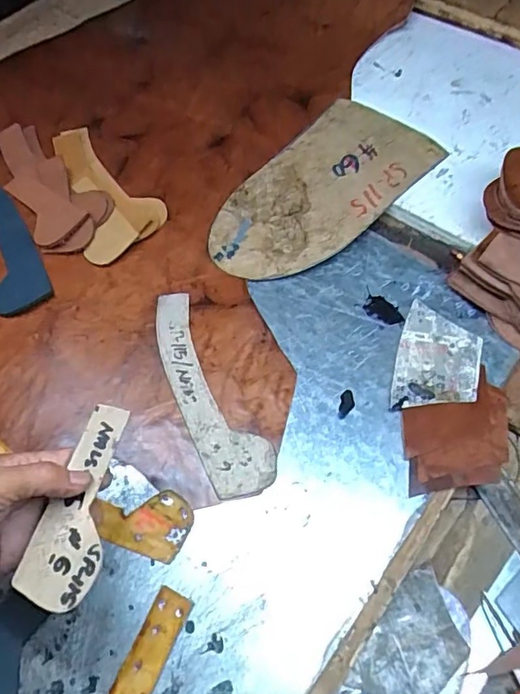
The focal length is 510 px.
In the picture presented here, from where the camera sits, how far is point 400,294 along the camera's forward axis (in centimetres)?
51.6

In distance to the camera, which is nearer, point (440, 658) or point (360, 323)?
point (440, 658)

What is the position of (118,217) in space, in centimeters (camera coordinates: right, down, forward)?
(-15.1, -13.8, 54.9)

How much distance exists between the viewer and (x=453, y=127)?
1.965ft

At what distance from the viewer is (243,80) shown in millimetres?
640

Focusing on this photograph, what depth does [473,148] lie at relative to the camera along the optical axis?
1.915ft

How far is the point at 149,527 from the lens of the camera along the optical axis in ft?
1.332

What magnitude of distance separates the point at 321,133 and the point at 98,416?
1.397 ft

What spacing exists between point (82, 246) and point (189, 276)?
0.396 ft

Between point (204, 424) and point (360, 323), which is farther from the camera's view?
point (360, 323)

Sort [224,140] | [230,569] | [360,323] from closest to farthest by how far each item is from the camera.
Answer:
[230,569]
[360,323]
[224,140]

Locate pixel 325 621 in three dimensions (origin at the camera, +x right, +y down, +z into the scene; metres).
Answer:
(0.047, 0.196, 0.371)

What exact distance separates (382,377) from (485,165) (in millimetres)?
293

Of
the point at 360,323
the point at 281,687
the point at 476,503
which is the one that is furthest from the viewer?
the point at 360,323

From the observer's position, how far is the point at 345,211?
0.551m

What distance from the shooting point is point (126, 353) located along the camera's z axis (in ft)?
1.599

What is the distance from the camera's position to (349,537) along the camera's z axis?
0.399 m

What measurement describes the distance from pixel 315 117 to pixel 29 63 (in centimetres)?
42.0

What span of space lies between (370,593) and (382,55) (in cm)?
64.2

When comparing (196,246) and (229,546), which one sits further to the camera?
(196,246)

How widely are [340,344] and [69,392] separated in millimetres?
253

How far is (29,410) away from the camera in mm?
459

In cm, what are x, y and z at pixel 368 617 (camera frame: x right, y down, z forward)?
(7.8, 19.5, 37.2)
